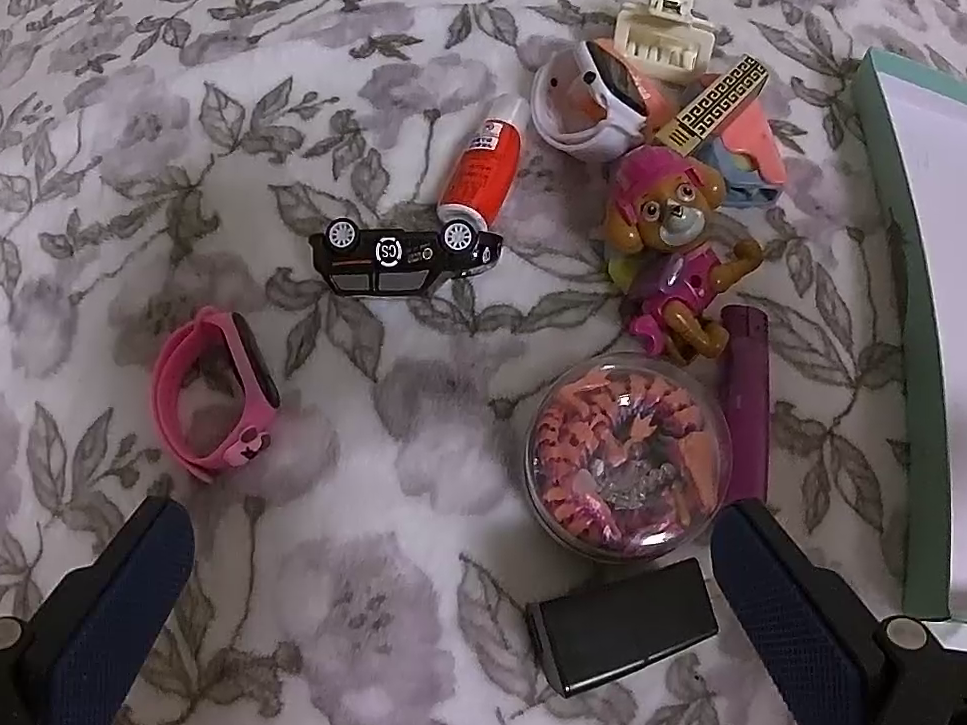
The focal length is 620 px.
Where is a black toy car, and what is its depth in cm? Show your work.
Location: (359, 260)
Opposite edges: (313, 257), (497, 258)
Span in the image = √((497 − 313)² + (258 − 257)²) = 184 px
Actual span ≈ 7.0 cm
Depth = focal length × actual span ÷ span in the image = 620 × 7.0 ÷ 184 = 23.6 cm
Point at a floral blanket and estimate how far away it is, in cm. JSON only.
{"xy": [126, 129], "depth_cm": 30.6}
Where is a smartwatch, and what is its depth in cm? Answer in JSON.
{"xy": [209, 328], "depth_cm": 23.7}
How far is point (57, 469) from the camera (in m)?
0.228
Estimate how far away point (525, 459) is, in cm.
20.2
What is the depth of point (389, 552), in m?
0.208
